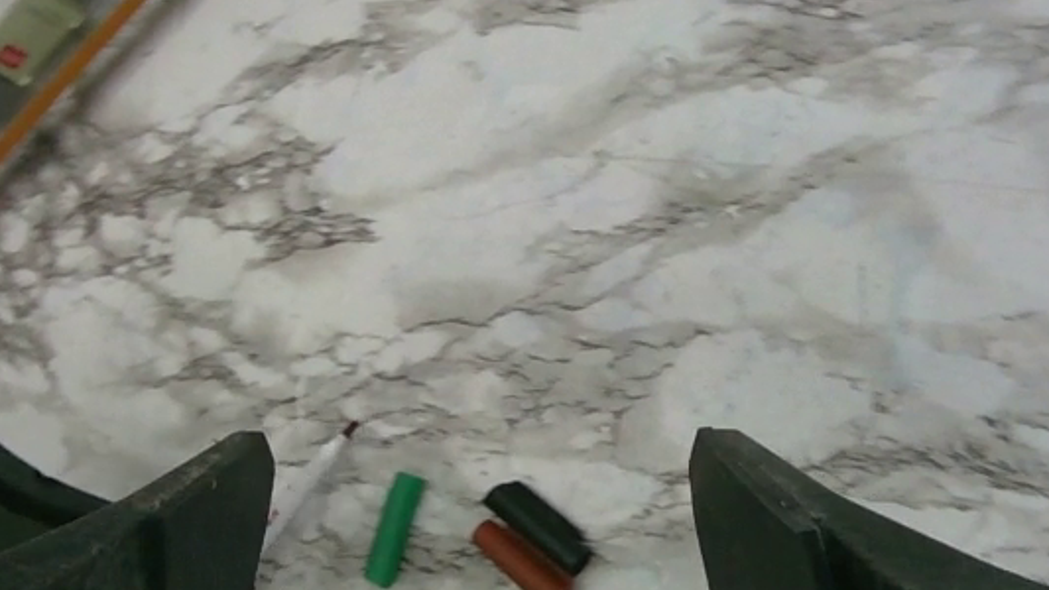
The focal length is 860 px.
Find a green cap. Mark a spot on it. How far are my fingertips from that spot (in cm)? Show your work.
Where the fingertips would meet: pixel (482, 445), depth ≈ 14.9 cm
Green cap: pixel (384, 559), depth ≈ 31.4 cm
Forward = object depth − fingertip depth = 31.4 − 14.9 = 16.5 cm
Right of the fingertips ≈ -4.4 cm
Down from the fingertips ≈ 6.2 cm
Distance = √(forward² + right² + down²) = √(16.5² + (-4.4)² + 6.2²) = 18.2 cm
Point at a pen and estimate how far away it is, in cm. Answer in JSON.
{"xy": [309, 482], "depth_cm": 34.9}
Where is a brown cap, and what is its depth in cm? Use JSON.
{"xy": [548, 585], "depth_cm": 28.3}
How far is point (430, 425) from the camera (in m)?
0.330
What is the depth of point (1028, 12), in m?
0.271
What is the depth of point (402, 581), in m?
0.319
